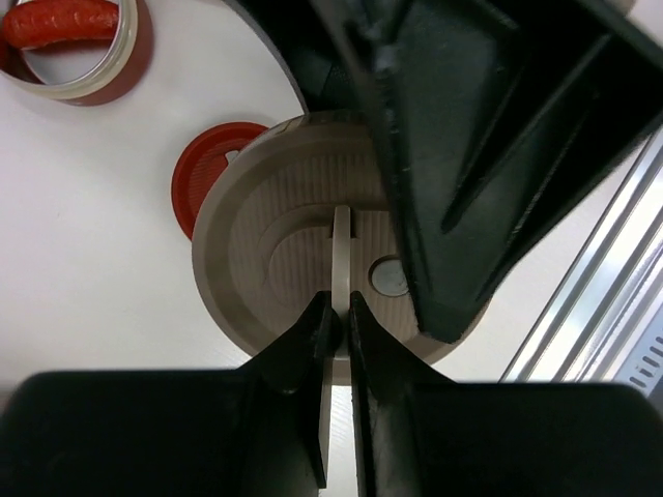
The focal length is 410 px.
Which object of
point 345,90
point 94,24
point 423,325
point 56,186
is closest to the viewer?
point 423,325

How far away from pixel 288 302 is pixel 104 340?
0.279m

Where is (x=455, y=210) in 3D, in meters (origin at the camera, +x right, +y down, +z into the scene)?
(0.027, -0.009, 0.093)

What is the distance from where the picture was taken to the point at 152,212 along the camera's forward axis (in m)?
0.345

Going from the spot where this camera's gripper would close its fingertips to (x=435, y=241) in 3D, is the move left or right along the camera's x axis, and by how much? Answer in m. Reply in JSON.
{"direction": "right", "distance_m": 0.022}

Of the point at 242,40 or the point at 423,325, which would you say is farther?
the point at 242,40

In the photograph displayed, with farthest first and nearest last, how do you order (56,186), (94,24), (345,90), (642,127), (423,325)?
(56,186) > (94,24) > (345,90) > (423,325) > (642,127)

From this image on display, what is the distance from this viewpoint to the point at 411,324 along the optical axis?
172 millimetres

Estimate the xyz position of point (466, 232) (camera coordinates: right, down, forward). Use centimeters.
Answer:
(3.1, -0.4, 9.6)

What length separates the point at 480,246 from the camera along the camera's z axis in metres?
0.099

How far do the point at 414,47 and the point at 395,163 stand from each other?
0.072 ft

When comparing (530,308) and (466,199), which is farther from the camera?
(530,308)

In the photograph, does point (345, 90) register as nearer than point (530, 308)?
Yes

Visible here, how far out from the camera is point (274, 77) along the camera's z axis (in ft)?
1.099

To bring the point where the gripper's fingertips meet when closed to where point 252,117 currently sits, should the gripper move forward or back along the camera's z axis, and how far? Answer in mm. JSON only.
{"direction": "forward", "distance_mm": 189}

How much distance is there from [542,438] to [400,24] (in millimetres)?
68

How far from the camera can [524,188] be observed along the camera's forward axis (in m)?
0.094

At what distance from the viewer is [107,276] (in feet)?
1.152

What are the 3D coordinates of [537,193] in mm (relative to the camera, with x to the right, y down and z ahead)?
(47, -13, 95)

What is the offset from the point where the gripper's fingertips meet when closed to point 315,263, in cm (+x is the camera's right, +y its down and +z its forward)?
(-0.9, -1.4, 0.3)

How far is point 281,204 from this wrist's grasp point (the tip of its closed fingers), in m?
0.041

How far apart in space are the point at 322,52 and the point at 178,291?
0.274m

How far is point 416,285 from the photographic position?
100 millimetres

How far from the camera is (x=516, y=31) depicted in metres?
0.079

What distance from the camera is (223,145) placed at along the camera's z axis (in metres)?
0.327

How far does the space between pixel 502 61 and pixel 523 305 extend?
0.327 metres

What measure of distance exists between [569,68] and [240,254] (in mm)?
118
